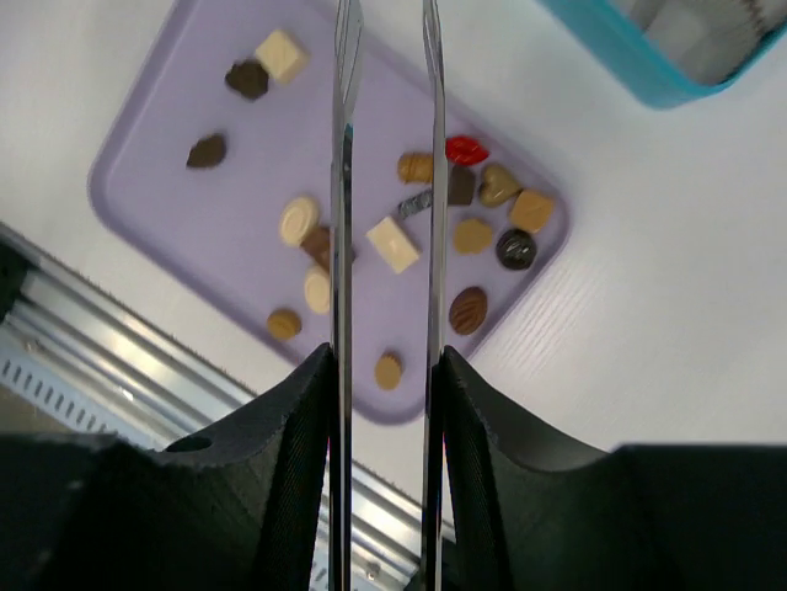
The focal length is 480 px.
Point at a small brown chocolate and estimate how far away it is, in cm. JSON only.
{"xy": [209, 153], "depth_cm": 33.4}
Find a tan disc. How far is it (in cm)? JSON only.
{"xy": [301, 212], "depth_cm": 33.7}
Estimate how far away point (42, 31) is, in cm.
34.2
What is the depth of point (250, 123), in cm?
33.7
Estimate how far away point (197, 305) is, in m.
0.38
